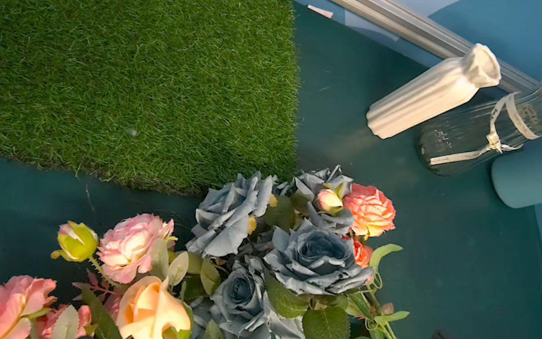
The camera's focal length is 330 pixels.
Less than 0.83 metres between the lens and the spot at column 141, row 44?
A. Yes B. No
A. Yes

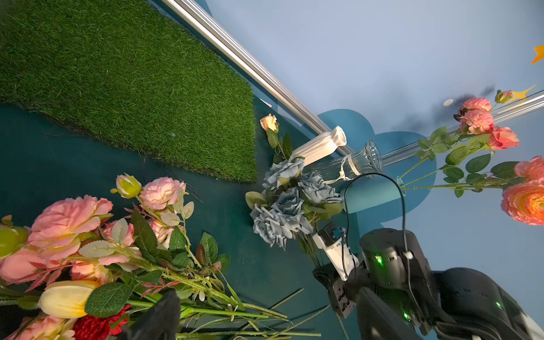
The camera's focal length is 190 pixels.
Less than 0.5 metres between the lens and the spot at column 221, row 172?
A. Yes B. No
A. Yes

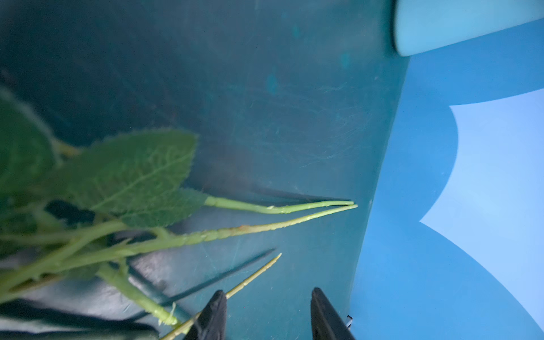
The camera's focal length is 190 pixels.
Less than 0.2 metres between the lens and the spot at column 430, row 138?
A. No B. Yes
A. No

